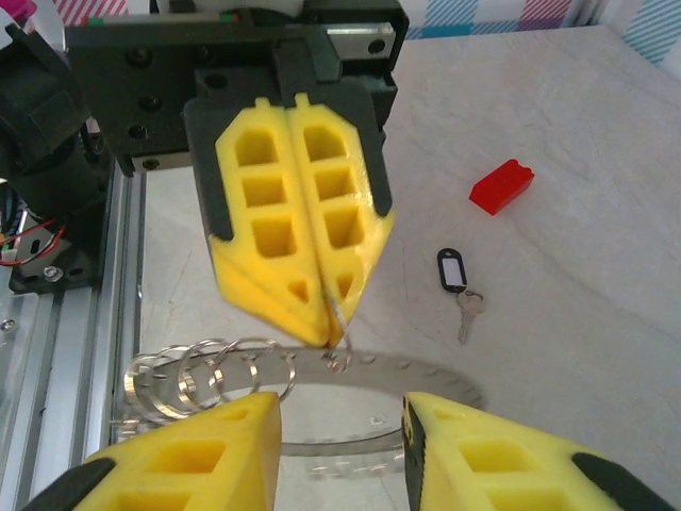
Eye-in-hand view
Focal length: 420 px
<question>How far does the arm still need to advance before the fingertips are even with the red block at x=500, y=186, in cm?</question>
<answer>33.4 centimeters</answer>
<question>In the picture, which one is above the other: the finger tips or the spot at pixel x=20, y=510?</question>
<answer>The finger tips</answer>
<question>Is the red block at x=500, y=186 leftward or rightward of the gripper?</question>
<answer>Right</answer>
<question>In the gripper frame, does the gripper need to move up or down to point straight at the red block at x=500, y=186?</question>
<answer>Down</answer>
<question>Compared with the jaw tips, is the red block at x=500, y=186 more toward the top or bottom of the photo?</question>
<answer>Top</answer>
